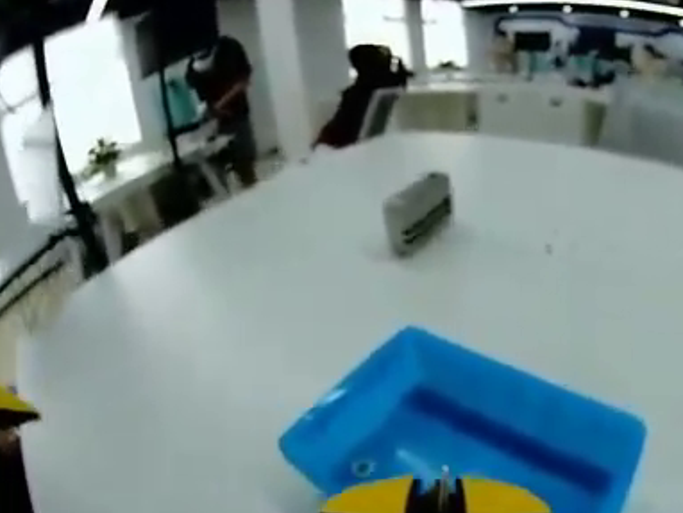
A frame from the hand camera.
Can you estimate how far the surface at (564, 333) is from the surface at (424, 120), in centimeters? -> 363.9
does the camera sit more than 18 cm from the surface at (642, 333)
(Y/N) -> Y.
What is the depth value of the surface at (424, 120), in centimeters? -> 356.9
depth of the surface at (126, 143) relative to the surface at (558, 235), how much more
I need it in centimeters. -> 329.4
